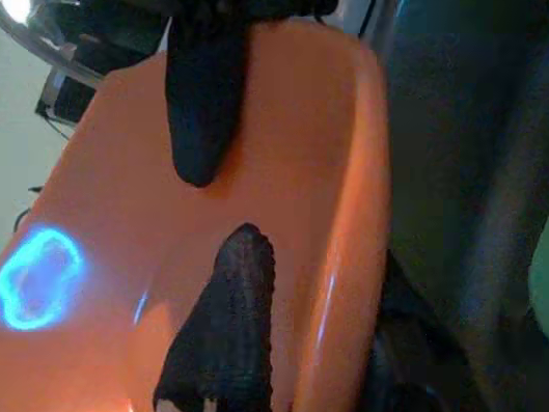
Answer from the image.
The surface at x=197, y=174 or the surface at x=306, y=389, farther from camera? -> The surface at x=197, y=174 is more distant.
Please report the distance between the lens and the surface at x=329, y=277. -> It's about 6.5cm away.
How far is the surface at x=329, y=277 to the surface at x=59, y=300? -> About 18.5cm apart.
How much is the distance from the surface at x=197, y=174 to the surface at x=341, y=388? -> 12.2cm or so.
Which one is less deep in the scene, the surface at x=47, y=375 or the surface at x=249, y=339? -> The surface at x=249, y=339 is nearer.
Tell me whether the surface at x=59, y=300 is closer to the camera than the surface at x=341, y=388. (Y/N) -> N
